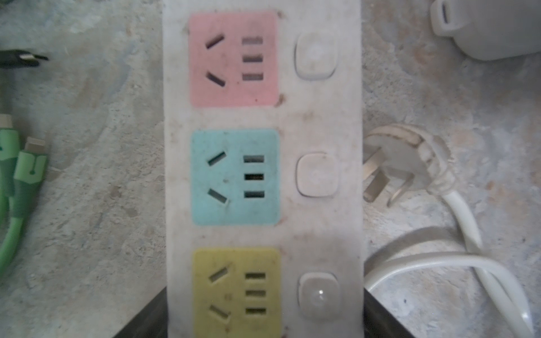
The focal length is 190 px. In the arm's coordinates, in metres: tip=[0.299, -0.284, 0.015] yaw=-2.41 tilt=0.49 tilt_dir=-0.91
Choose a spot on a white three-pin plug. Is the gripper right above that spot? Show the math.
White three-pin plug: pixel (407, 160)
Going straight down, the gripper lands at: (259, 278)
Offset right in the image ≈ 0.065 m
Offset up in the image ≈ 0.059 m
Image right, in the arm's axes = (cos(yaw), sin(yaw)) = (cos(-2.41), sin(-2.41)) = (-0.744, -0.668)
Image up, in the arm's axes = (-sin(yaw), cos(yaw)) = (0.668, -0.744)
Move = offset right × image right + offset up × image up = 0.065 × (-0.744, -0.668) + 0.059 × (0.668, -0.744) = (-0.009, -0.087) m
Target = tip + move = (0.299, -0.284) + (-0.009, -0.087) = (0.290, -0.371) m
Distance to move = √((-0.009)² + (-0.087)²) = 0.087 m
Lined up (within 0.02 m)? 0.087 ≥ 0.02, so no
